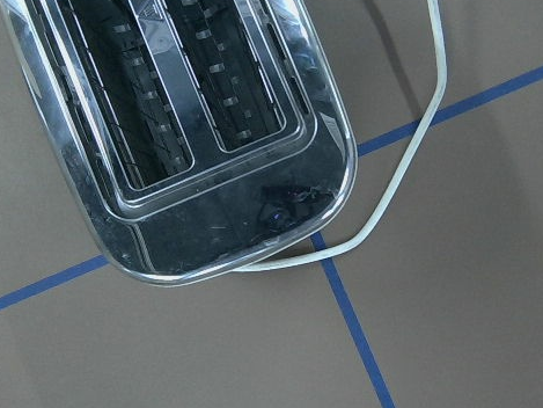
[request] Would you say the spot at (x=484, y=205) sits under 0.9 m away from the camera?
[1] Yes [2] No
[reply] [1]
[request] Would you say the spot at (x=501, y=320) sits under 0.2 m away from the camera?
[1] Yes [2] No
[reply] [2]
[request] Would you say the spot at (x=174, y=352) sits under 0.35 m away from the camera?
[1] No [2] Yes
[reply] [1]
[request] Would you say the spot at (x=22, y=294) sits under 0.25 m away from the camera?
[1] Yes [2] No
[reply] [2]
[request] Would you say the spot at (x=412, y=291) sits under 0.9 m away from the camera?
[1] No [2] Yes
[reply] [2]
